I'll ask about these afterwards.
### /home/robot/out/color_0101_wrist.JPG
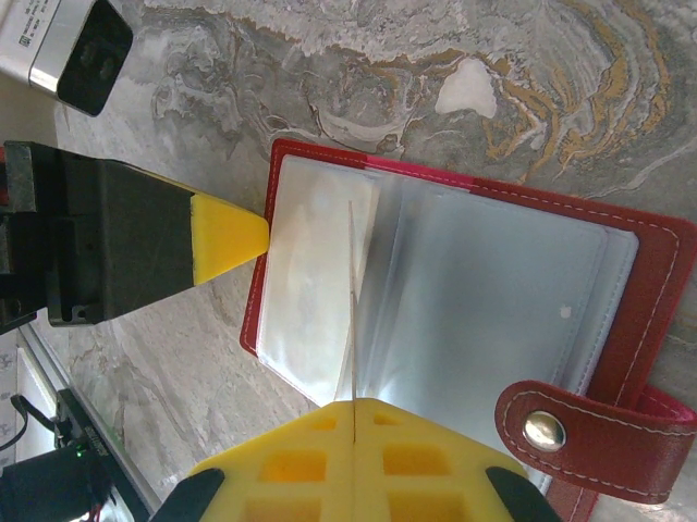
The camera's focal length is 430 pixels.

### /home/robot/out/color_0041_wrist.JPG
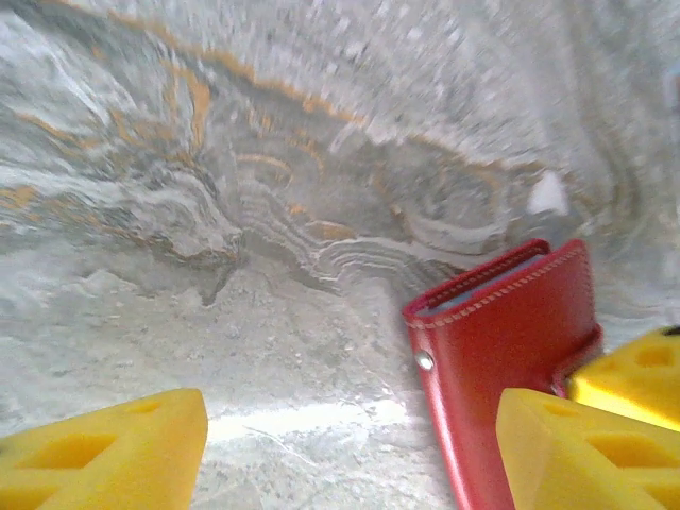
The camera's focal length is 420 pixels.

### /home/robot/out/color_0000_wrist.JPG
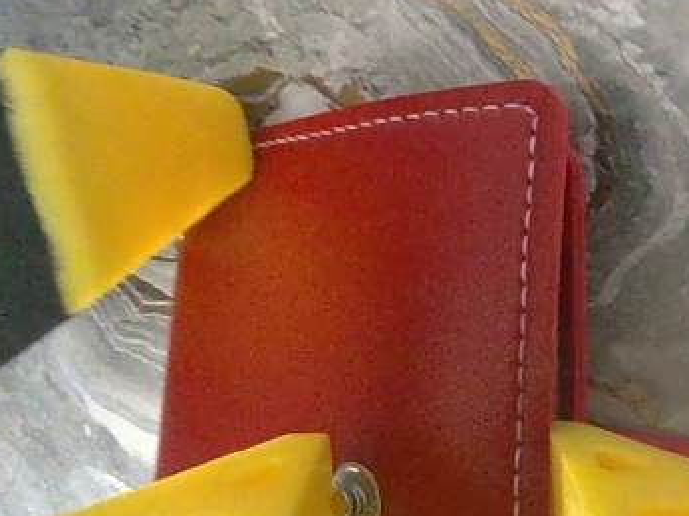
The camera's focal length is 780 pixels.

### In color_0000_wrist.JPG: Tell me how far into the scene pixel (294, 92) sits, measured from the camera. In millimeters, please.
Its depth is about 133mm.

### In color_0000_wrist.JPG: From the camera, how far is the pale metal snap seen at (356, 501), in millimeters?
Its depth is about 108mm.

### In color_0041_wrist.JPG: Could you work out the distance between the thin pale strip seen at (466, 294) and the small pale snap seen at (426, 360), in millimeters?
My estimate is 26mm.

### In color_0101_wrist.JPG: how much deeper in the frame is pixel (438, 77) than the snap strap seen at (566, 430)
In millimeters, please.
I'd say 42mm.

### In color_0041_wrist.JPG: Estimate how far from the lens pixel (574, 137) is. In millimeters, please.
About 168mm from the camera.

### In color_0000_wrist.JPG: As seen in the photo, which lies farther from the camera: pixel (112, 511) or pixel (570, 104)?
Pixel (570, 104), by depth.

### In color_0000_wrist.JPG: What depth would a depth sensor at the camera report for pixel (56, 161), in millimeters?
Estimated at 103mm.

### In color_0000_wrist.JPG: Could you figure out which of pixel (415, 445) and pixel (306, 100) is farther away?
That's pixel (306, 100).

